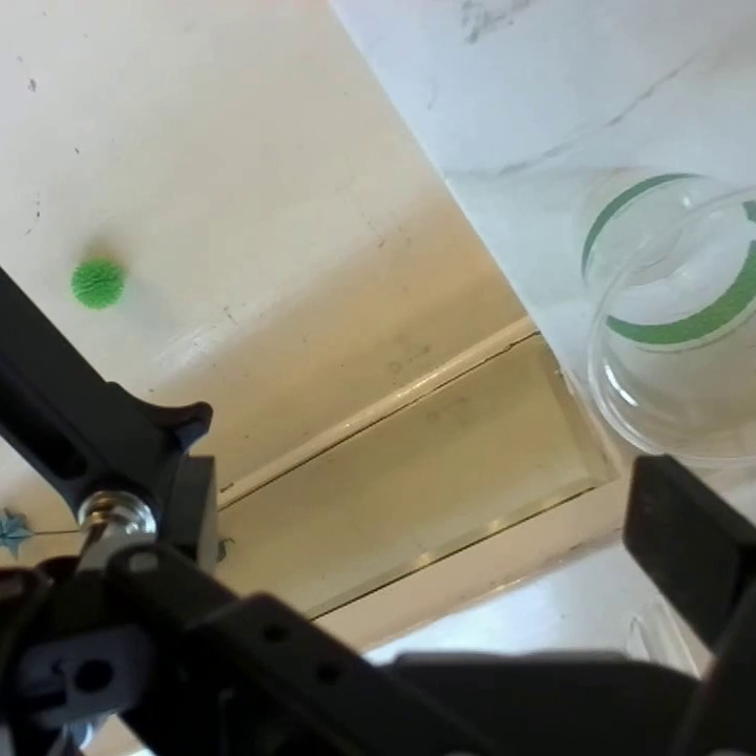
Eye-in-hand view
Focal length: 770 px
To pick up the green spiky ball, how wide is it across in cm? Number only.
4.3
What's the range from the camera to the green spiky ball in cm? Number only.
60.6
